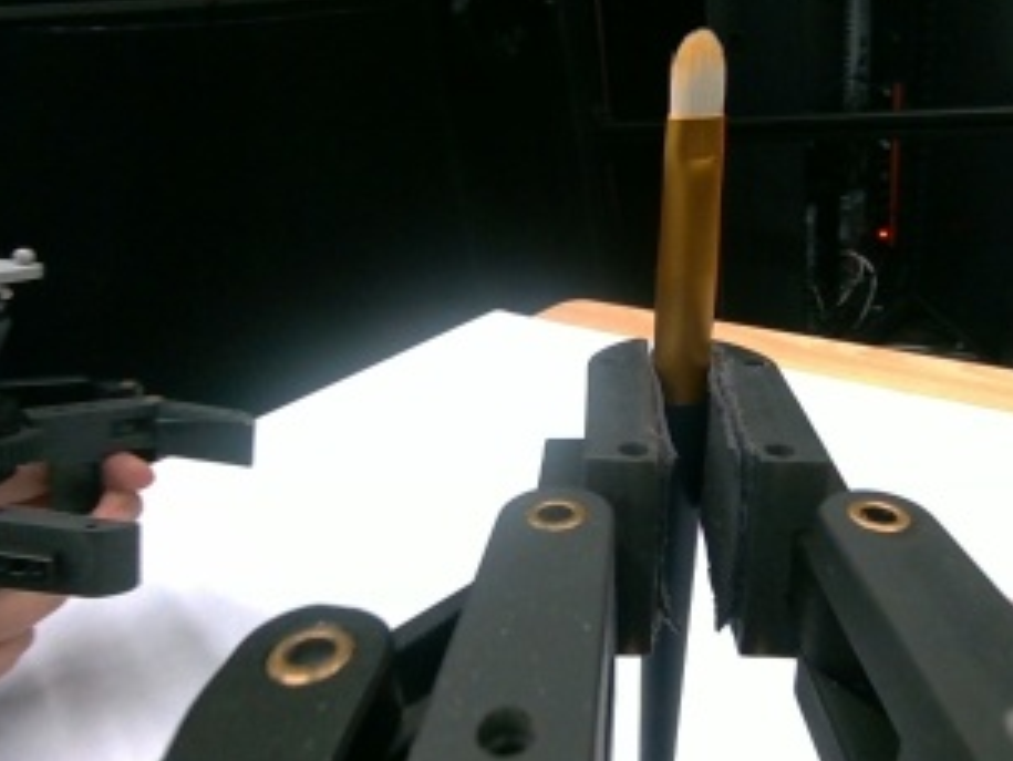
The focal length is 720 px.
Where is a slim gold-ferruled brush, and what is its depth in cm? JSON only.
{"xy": [689, 227], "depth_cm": 9.5}
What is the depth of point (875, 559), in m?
0.06
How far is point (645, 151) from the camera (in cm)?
154.5
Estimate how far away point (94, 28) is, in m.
0.94
